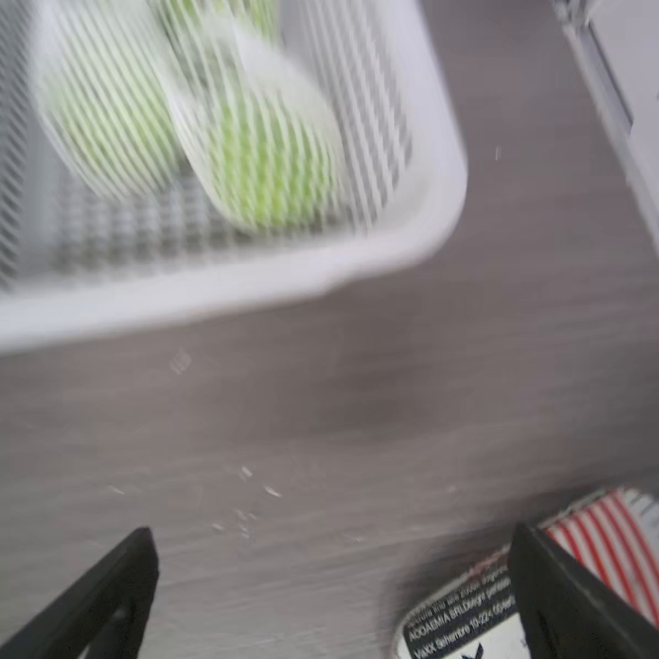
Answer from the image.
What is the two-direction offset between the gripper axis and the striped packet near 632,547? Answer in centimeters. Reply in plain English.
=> In gripper coordinates, pointing the fingers straight at the striped packet near 632,547 calls for a shift of 13.5 cm to the right and 7.3 cm down.
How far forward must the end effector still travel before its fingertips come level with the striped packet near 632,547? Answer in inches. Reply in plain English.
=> In the pointing direction, the distance still to close between the jaws and the striped packet near 632,547 is 2.0 in.
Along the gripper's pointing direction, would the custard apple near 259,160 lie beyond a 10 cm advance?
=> Yes.
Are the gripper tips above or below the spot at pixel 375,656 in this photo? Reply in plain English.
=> The gripper tips appear above the spot at pixel 375,656 in the photo.
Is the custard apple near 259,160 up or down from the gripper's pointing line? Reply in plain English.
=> For pointing at the custard apple near 259,160, the required vertical shift in the gripper's own frame is up.
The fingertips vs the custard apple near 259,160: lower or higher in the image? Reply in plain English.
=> In the image, the fingertips appear lower than the custard apple near 259,160.
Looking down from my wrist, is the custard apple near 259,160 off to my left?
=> Yes.
